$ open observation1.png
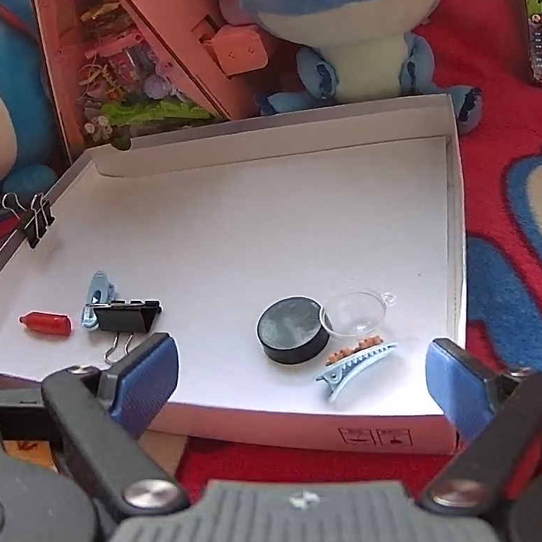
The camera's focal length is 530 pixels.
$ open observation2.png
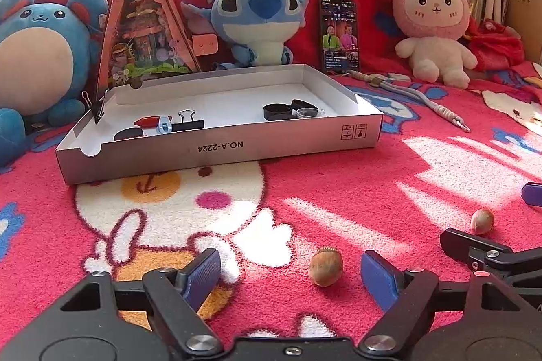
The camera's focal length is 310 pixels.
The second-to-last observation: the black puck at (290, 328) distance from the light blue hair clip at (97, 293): 127 mm.
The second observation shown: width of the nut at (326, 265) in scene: 17 mm.
